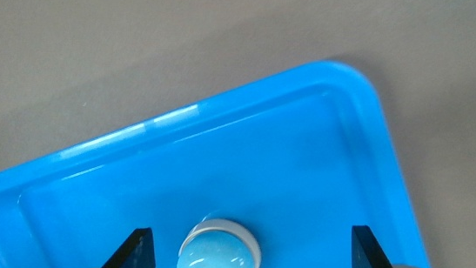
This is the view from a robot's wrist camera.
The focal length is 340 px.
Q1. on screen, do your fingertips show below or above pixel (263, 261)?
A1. Above.

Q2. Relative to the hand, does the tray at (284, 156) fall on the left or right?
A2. Right.

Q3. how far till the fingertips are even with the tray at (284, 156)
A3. ~9.0 centimeters.

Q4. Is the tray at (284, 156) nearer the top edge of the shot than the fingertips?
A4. Yes.

